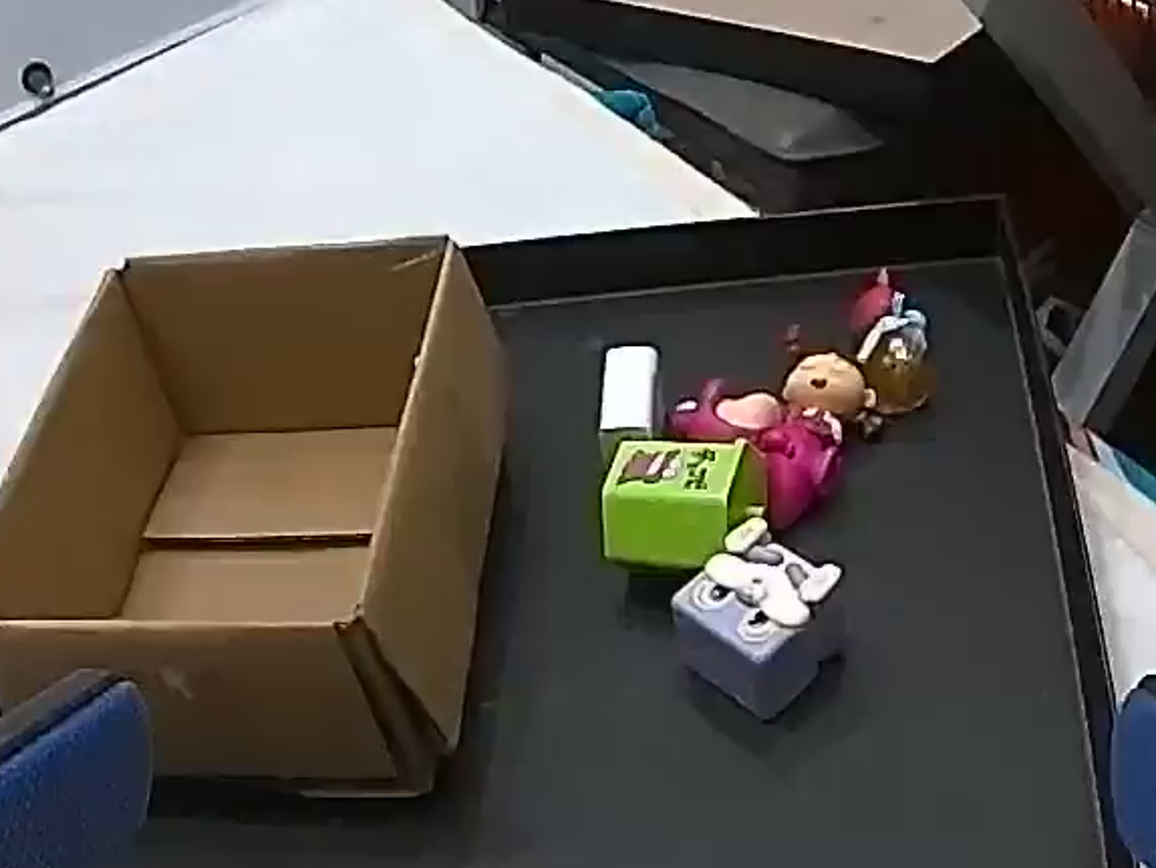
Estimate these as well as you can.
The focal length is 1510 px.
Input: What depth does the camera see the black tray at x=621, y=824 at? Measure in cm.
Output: Approximately 46.4 cm.
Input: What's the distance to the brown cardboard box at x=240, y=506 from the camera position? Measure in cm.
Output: The camera is 59.4 cm from the brown cardboard box at x=240, y=506.
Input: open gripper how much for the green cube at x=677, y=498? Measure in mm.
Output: About 53 mm across.
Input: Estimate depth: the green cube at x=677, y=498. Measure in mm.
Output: Depth: 508 mm.
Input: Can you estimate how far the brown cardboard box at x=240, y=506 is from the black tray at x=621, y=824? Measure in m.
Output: Straight line: 0.220 m.
